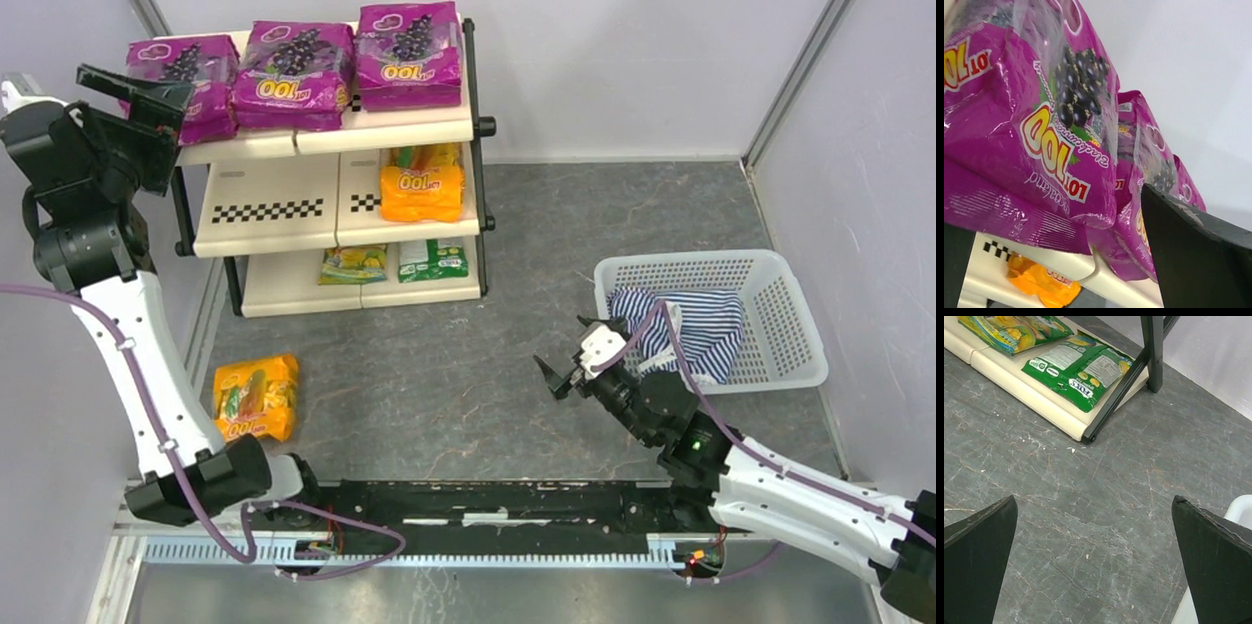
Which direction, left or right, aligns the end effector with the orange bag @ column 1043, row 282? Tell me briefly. Left, I think.
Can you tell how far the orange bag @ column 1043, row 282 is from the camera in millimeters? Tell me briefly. 420 mm.
